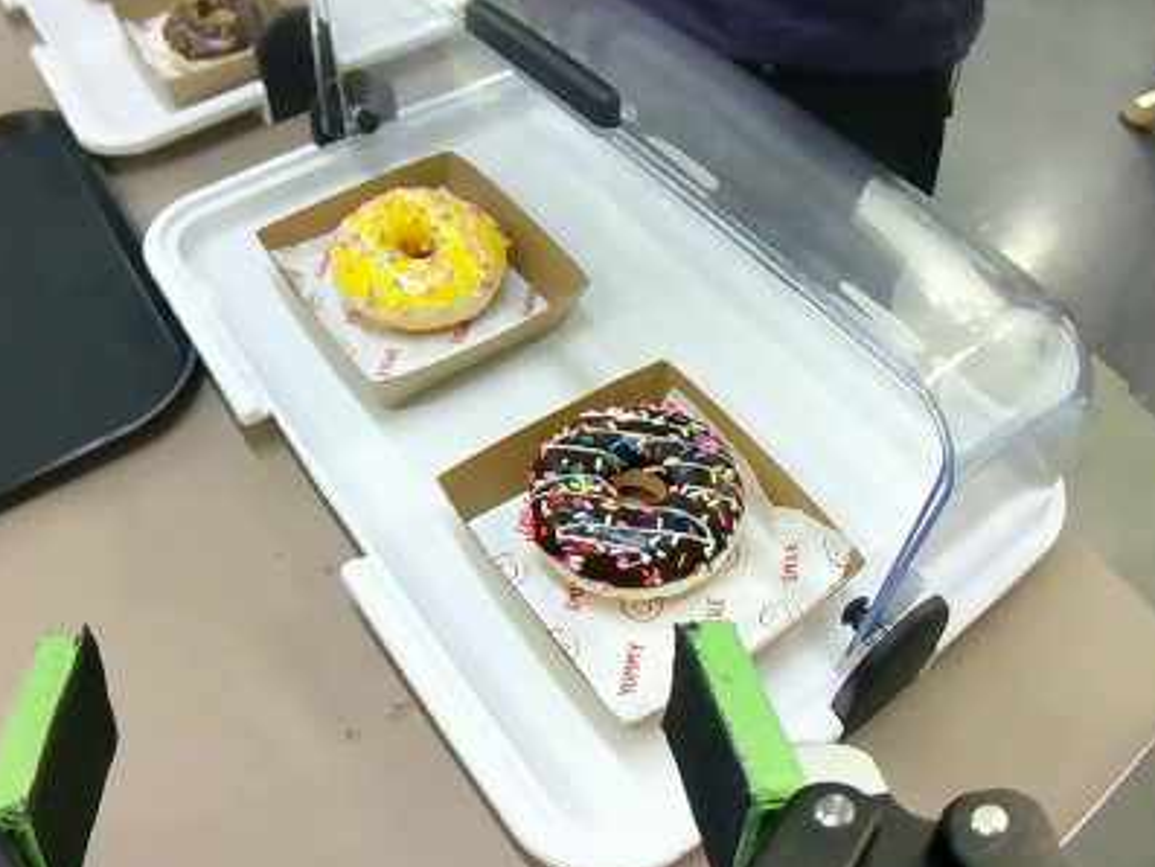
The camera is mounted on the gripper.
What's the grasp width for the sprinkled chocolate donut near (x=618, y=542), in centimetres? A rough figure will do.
Around 9 centimetres, I'd say.
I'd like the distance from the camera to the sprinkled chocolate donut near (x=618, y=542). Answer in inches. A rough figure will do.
Looks like 17 inches.
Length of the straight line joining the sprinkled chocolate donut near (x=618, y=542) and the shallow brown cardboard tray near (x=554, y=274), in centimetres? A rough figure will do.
My estimate is 17 centimetres.
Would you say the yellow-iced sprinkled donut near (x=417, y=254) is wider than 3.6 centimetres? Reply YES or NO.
YES
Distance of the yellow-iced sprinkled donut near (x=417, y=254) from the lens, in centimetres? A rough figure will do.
That's 56 centimetres.
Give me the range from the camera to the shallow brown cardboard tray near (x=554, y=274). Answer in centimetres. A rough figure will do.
About 55 centimetres.
